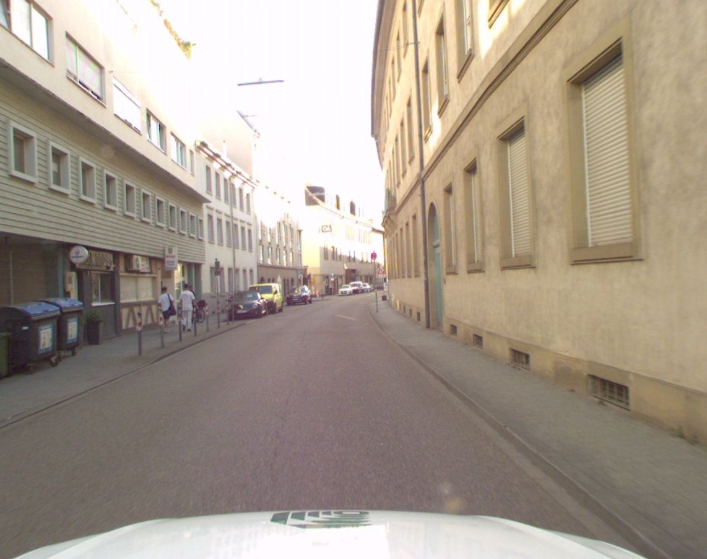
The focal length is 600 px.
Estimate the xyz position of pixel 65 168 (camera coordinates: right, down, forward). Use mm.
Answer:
(-7816, -2942, 15675)

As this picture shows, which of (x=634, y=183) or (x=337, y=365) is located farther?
(x=337, y=365)

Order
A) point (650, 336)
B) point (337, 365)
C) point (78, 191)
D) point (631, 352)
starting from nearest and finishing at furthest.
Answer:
point (650, 336) < point (631, 352) < point (337, 365) < point (78, 191)

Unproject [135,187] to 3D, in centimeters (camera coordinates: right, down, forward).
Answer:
(-809, -335, 2161)

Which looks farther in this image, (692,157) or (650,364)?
(650,364)

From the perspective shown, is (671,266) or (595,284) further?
(595,284)

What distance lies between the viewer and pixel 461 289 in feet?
47.0

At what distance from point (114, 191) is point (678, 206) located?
1782 cm

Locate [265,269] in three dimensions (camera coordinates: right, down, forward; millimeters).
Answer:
(-7794, -860, 51649)

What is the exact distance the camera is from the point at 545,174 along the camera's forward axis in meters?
8.46

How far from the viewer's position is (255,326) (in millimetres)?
23774

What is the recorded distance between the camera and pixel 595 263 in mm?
7104

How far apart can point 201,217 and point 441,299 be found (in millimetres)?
18873

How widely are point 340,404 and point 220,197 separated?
3256 centimetres

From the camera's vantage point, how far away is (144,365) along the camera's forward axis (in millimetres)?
12732

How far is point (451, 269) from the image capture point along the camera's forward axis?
1552 cm

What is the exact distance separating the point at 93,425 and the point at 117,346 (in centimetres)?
1006

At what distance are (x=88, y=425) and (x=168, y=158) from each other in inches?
872

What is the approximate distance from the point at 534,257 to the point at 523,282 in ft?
2.15

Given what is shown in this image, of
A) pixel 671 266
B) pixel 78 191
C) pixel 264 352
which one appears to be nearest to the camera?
pixel 671 266

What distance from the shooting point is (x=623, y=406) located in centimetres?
667

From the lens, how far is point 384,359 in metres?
12.3

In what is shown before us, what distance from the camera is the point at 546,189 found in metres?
8.42
